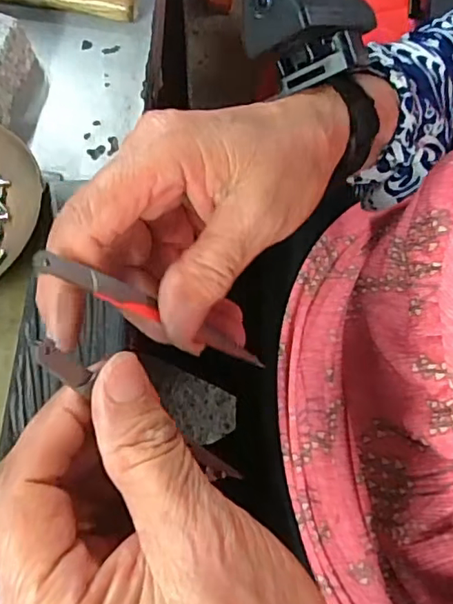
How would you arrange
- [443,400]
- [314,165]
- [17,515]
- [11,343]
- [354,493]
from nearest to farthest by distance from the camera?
[17,515] → [314,165] → [443,400] → [11,343] → [354,493]

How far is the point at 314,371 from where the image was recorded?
33.0 centimetres

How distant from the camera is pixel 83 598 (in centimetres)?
13.9

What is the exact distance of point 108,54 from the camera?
33.3 cm

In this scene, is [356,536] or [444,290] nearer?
[444,290]

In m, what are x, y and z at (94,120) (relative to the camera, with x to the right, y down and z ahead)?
(-0.077, -0.107, 0.315)

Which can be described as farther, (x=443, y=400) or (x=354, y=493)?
(x=354, y=493)

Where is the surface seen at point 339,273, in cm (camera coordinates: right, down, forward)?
(7.7, -2.0, 36.9)

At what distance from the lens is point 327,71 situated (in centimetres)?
22.5

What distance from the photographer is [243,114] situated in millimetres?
194

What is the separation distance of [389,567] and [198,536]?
0.170 meters

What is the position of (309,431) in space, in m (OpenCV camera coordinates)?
(0.049, 0.074, 0.326)

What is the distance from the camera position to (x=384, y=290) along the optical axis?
0.296 metres

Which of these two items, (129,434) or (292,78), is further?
(292,78)

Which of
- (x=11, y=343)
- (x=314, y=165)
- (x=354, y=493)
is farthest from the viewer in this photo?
(x=354, y=493)

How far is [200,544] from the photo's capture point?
0.476 feet

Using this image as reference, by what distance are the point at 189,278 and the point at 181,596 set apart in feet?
0.300

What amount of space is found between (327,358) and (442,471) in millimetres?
102

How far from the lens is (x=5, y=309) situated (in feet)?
0.885

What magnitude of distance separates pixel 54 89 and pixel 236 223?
0.658 ft

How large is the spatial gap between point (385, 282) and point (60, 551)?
0.214 meters

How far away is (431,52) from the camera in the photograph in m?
0.293

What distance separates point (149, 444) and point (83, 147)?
0.207 m
